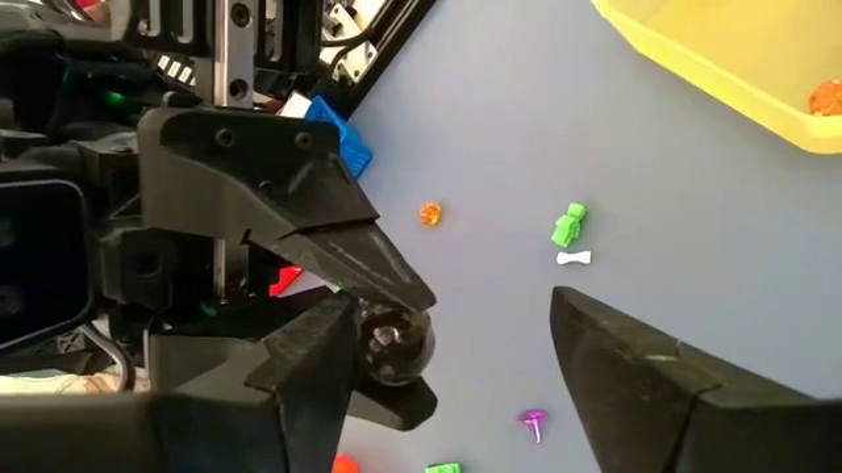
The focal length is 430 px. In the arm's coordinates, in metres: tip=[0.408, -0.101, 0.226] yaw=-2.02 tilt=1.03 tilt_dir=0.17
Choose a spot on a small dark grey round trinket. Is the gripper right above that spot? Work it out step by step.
Small dark grey round trinket: at (392, 344)
Spot straight below the gripper: (460, 307)
Error right in the image ≈ -0.005 m
Error up in the image ≈ -0.011 m
Image right, in the arm's axes = (cos(yaw), sin(yaw)) = (cos(-2.02), sin(-2.02)) = (-0.434, -0.901)
Image up, in the arm's axes = (-sin(yaw), cos(yaw)) = (0.901, -0.434)
Move = error right × image right + error up × image up = -0.005 × (-0.434, -0.901) + (-0.011) × (0.901, -0.434) = (-0.008, 0.009) m
Target = tip + move = (0.408, -0.101) + (-0.008, 0.009) = (0.400, -0.092) m
Distance to move = √((-0.008)² + 0.009²) = 0.012 m
Lined up (within 0.02 m)? 0.012 < 0.02, so yes
